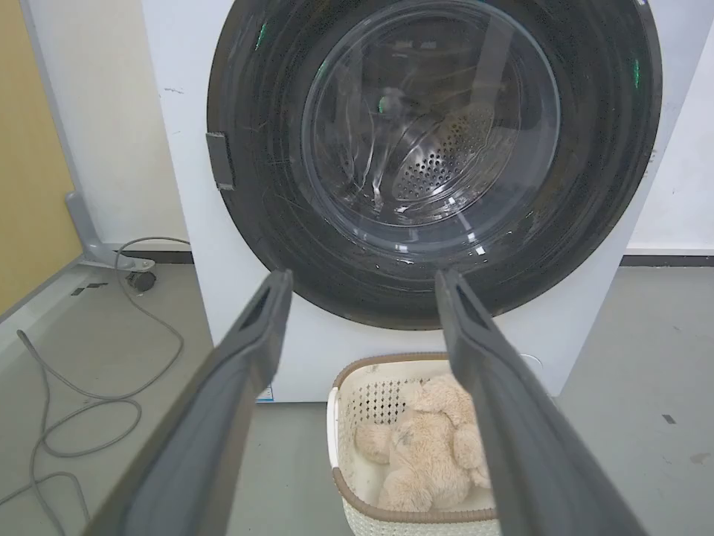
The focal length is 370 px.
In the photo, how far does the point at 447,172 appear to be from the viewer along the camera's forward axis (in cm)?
49.1

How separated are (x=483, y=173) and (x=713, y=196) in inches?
40.12

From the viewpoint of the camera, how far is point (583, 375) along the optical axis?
2.482 ft

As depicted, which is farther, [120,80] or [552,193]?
[120,80]

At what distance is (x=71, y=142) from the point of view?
37.72 inches

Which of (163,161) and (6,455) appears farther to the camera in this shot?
(163,161)

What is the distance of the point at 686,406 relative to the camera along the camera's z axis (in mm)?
684

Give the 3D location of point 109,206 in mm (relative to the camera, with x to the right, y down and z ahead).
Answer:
(-708, -176, 1059)

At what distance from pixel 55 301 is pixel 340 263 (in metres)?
0.92

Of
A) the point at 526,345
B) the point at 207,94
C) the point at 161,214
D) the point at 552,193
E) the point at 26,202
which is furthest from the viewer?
the point at 161,214

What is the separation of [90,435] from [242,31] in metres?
0.71

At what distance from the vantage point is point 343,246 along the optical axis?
49.6cm

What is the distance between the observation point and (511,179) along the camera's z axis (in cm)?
48.6

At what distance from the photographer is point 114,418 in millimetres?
684

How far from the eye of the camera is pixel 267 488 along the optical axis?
57.4 centimetres

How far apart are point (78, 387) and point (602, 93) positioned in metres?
1.00

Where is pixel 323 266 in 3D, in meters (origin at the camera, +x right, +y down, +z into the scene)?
(-0.044, -0.001, 0.483)

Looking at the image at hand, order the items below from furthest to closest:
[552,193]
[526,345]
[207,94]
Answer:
[526,345] → [552,193] → [207,94]

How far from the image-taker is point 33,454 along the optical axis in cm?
62.0

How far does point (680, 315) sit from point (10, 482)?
1470 millimetres

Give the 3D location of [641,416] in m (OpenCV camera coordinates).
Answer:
(0.546, 0.286, 0.669)

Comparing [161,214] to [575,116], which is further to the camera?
[161,214]

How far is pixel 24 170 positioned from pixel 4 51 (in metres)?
0.25
